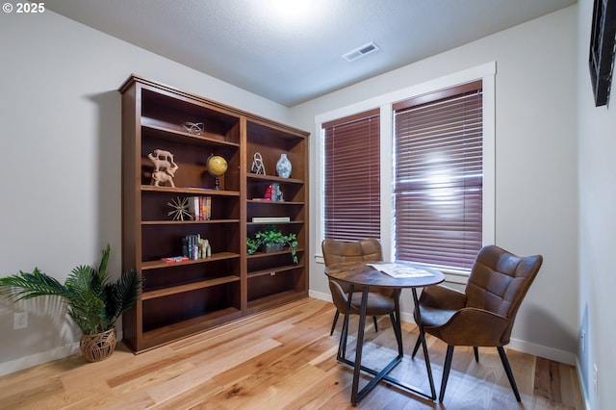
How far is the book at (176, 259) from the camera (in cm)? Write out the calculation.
Opposite edges: (161, 261), (189, 258)
True span ≈ 25.3 cm
Span in the image = √((189 - 161)² + (261 - 258)²) = 28 px
Focal length ≈ 260 px
Depth = focal length · true span / span in the image = 260 · 25.3 / 28 = 234.9 cm
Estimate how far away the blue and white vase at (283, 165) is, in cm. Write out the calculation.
Opposite edges: (284, 153), (283, 178)
True span ≈ 32.6 cm
Span in the image = √((284 - 283)² + (178 - 153)²) = 25 px
Depth = focal length · true span / span in the image = 260 · 32.6 / 25 = 339.0 cm
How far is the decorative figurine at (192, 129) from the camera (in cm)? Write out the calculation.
Opposite edges: (182, 125), (204, 127)
True span ≈ 23.1 cm
Span in the image = √((204 - 182)² + (127 - 125)²) = 22 px
Depth = focal length · true span / span in the image = 260 · 23.1 / 22 = 273.0 cm
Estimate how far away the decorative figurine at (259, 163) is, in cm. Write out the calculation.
Opposite edges: (258, 152), (258, 174)
True span ≈ 29.1 cm
Span in the image = 174 - 152 = 22 px
Depth = focal length · true span / span in the image = 260 · 29.1 / 22 = 343.9 cm
